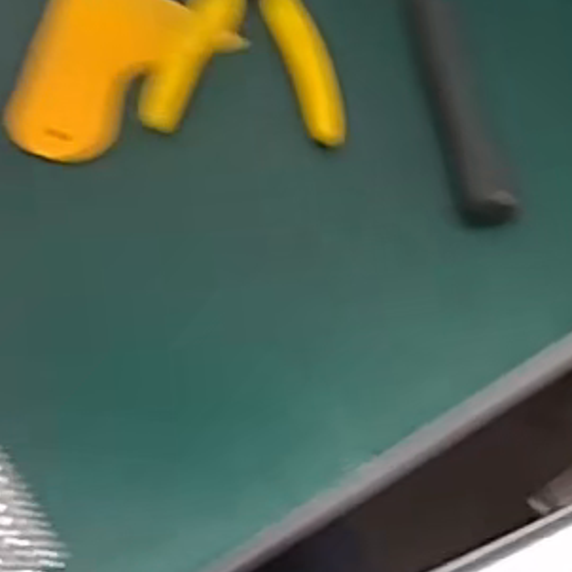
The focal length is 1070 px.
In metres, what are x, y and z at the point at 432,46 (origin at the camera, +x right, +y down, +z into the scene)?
(0.066, -0.107, 0.475)

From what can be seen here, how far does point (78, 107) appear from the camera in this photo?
1.515ft

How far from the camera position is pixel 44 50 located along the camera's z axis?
47.4 centimetres

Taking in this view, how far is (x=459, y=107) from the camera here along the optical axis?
45.1 centimetres

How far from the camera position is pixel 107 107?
0.463 meters

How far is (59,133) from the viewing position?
0.456 meters

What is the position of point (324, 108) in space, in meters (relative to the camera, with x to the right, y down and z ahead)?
(0.017, -0.075, 0.456)

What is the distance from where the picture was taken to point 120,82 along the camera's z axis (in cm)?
46.7

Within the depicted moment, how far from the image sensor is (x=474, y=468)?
1.847ft

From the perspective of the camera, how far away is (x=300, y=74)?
46.5cm

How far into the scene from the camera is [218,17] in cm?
48.2
